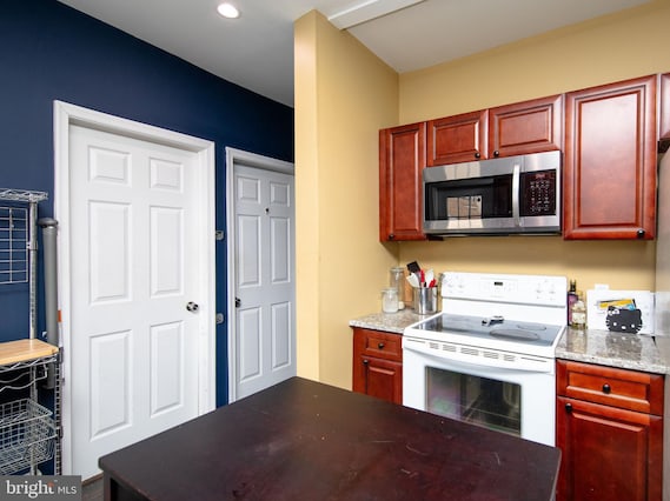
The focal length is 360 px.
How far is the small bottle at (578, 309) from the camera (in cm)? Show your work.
Edge pixels: (578, 294), (577, 328)
Physical size ≈ 19.0 cm
Size in the image = √((578 - 577)² + (328 - 294)²) = 34 px
Distance from the camera = focal length × physical size / size in the image = 360 × 19.0 / 34 = 201.2 cm
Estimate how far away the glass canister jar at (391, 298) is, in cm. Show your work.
Edge pixels: (390, 287), (390, 313)
Physical size ≈ 17.3 cm
Size in the image = 313 - 287 = 26 px
Distance from the camera = focal length × physical size / size in the image = 360 × 17.3 / 26 = 239.5 cm
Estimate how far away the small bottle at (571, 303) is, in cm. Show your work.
Edge pixels: (572, 279), (572, 324)
Physical size ≈ 25.6 cm
Size in the image = 324 - 279 = 45 px
Distance from the camera = focal length × physical size / size in the image = 360 × 25.6 / 45 = 204.8 cm
